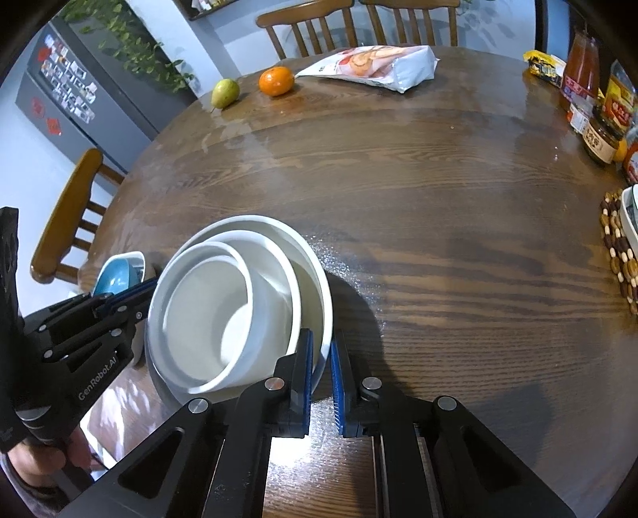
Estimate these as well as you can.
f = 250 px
> Can you tell how much farther the camera is from the spot at (460, 92) than from the spot at (256, 296), in mm? Return JSON.
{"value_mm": 120}
> From the camera, how far is the spot at (164, 342), in mm? Return JSON.
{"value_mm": 130}
> How far back from the lens is the spot at (202, 126), in mm? Return JSON.
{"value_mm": 389}
> Can you see whether the spot at (249, 117) or the spot at (142, 171) is farther from the camera? Return JSON.
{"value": "spot at (142, 171)"}
> Next, the distance between the spot at (164, 342) and the spot at (460, 92). Use mm. Return JSON.
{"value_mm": 437}
> How far is the spot at (181, 312) from me, looking through this camera, in mm? Return JSON.
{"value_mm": 146}
> What's the straight distance from the spot at (142, 171) over to the spot at (202, 126), in mm? Return JSON.
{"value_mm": 175}
